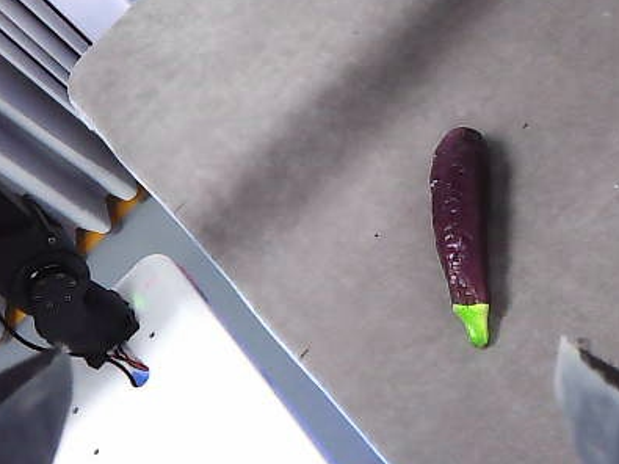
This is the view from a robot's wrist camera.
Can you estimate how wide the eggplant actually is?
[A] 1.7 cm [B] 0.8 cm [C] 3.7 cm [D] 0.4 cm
C
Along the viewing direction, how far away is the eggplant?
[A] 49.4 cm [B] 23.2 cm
A
